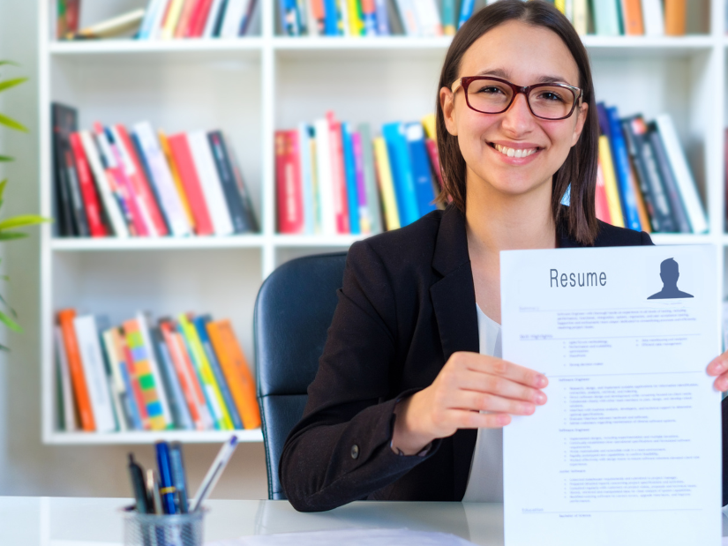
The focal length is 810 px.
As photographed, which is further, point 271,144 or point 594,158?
point 271,144

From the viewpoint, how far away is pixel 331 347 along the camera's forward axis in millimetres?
1087

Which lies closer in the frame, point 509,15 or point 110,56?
point 509,15

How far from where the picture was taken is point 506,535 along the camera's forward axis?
2.51 ft

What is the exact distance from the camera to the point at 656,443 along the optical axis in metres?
0.76

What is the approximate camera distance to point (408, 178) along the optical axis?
2036 mm

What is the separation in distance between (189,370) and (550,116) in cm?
129

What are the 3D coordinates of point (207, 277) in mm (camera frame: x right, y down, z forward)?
(-449, 13, 2323)

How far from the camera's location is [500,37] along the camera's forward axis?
1.15 m

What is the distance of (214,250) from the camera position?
2.32 metres

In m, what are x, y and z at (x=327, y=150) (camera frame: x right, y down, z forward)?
(-0.09, -0.31, 2.05)

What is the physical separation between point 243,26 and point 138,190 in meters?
0.51

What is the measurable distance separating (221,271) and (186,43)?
0.65m

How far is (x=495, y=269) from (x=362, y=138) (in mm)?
926

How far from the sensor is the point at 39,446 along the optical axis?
2323mm

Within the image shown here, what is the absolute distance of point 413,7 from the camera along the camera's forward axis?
204cm

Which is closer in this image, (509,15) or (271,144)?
(509,15)

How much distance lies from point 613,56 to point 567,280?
5.34ft

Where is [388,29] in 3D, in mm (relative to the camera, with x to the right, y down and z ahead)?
(63, -619, 2061)

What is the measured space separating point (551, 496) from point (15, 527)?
1.84 ft

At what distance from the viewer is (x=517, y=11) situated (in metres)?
1.19
